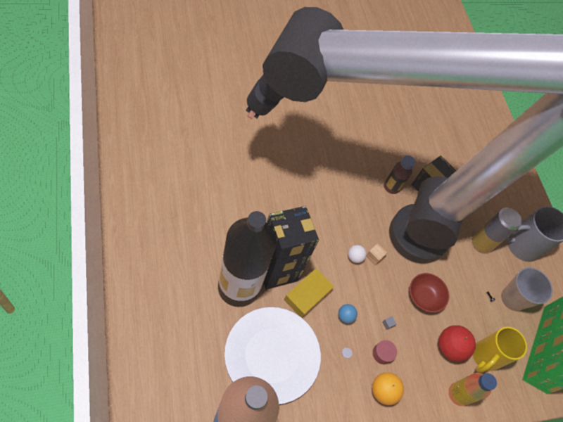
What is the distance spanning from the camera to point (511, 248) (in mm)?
1318

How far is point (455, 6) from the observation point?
1705 mm

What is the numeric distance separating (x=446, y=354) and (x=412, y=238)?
249 millimetres

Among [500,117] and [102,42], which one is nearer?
[102,42]

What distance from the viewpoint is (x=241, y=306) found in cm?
114.8

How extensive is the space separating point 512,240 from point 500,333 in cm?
25.3

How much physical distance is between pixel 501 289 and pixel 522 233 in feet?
0.442

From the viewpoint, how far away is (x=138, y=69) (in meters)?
1.396

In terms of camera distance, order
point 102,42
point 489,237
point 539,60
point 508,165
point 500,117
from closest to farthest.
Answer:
point 539,60, point 508,165, point 489,237, point 102,42, point 500,117

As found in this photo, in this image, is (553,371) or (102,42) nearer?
(553,371)

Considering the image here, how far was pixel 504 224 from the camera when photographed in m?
1.194

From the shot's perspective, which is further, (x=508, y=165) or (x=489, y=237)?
(x=489, y=237)

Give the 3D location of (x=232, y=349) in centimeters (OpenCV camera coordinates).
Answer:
(-9.5, 27.1, 109.5)

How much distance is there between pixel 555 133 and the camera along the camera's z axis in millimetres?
856

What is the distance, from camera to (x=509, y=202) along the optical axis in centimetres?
138.9

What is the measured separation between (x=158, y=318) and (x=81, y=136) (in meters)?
0.384

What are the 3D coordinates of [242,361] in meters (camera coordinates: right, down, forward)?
(-0.076, 0.293, 1.094)

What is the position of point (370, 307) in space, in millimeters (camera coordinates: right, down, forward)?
(190, 205, 1199)

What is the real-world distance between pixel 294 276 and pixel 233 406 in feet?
1.279

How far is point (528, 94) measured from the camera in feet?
8.816

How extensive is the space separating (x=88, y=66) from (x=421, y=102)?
84.0 centimetres

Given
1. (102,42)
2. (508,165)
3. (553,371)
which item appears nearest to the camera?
(508,165)

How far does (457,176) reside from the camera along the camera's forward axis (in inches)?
41.99
